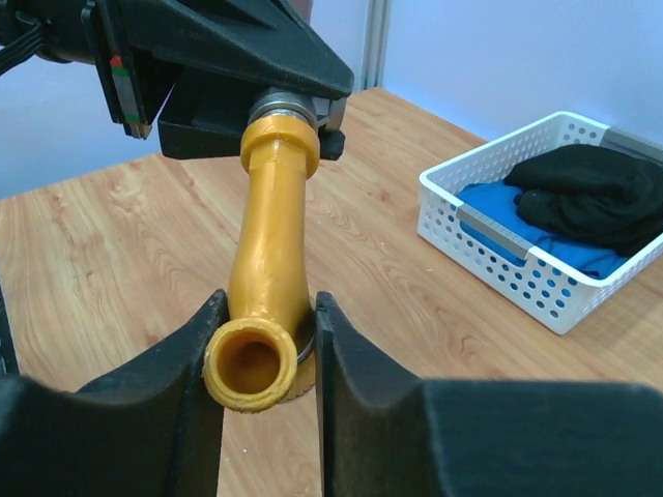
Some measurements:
Check if the surface at <157, 236> is closer to camera than the surface at <370, 105>. yes
From where the camera stands, is the surface at <441, 212> or the surface at <7, 183> closer? surface at <441, 212>
please estimate depth for the surface at <263, 272>
Give it in millimeters. 115
If I'm looking through this camera, how far away is the surface at <510, 83>? Give it in millimeters. 692
How much distance separates the camera from the surface at <145, 185>? Give it in millimeters. 606
How much distance lies between the surface at <145, 185> and the surface at <370, 105>, point to point? Give it in millimeters. 437
